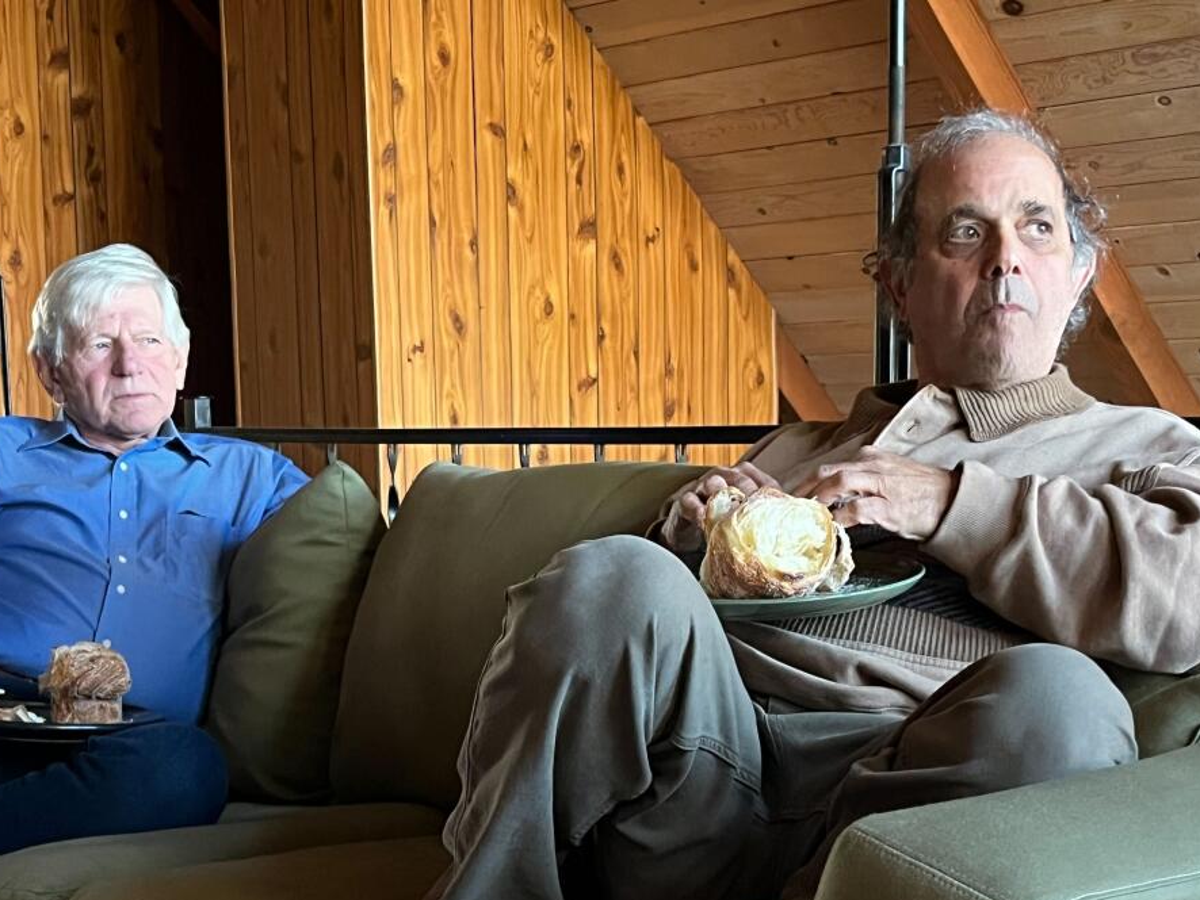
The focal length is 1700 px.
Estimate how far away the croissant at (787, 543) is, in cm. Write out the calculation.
Edges: (701, 563), (854, 563)
Physical size: about 13.8 cm
Apparent size = 854 - 701 = 153 px
Distance = focal length * physical size / apparent size = 1700 * 13.8 / 153 = 153.3 cm
